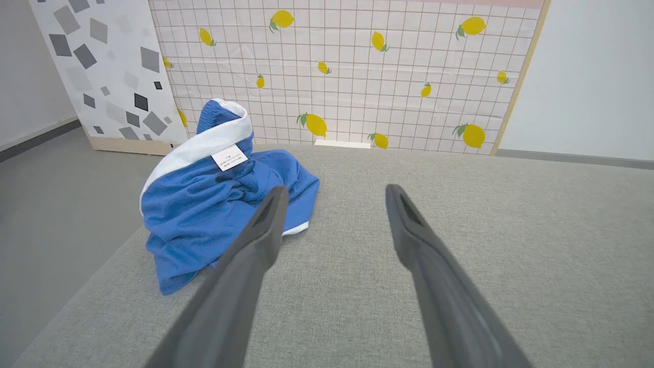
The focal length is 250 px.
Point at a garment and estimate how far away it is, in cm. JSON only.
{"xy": [215, 204], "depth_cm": 23.2}
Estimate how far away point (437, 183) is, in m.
0.35
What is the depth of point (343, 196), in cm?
32.5
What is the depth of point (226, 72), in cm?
89.5
